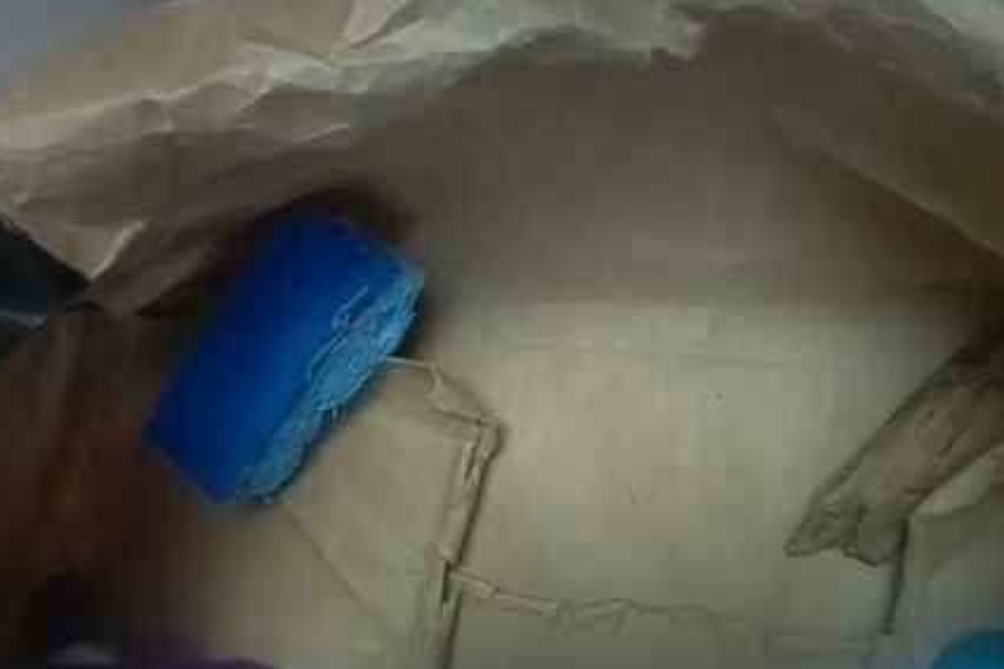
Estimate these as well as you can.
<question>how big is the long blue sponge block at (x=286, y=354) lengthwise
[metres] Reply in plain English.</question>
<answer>It measures roughly 0.072 m.</answer>
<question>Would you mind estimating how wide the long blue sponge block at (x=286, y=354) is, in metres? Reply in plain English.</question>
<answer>Probably around 0.037 m.</answer>
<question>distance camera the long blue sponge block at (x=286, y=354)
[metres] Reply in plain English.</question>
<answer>It's 0.173 m away.</answer>
